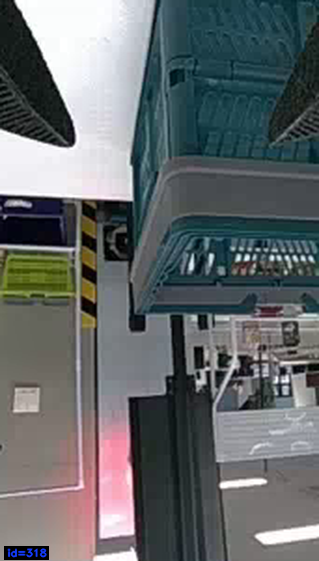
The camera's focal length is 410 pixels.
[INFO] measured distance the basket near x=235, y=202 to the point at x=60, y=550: 2.2 meters
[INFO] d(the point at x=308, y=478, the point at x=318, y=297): 5.8 meters
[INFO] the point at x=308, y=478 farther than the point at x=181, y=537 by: 4.0 meters
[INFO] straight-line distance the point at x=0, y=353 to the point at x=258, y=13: 2.0 meters
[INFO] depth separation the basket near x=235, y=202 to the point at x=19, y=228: 1.7 meters
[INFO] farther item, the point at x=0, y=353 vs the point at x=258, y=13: the point at x=0, y=353
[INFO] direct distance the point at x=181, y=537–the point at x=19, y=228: 1.5 meters
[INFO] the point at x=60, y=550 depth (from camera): 1.9 meters
